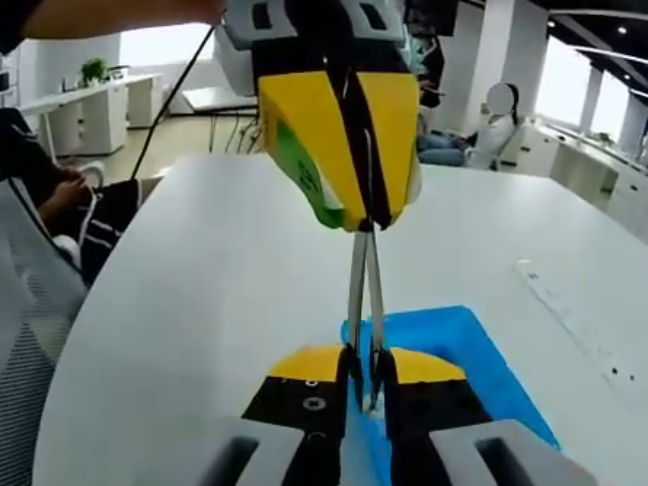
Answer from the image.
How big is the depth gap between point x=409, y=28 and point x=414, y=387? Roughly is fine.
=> 141 cm, approximately.
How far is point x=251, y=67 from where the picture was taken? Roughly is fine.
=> About 9 cm from the camera.
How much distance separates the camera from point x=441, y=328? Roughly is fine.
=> Maybe 27 cm.
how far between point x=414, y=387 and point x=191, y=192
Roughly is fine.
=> About 52 cm, straight-line.
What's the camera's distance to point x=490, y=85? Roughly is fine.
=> I'd estimate 310 cm.
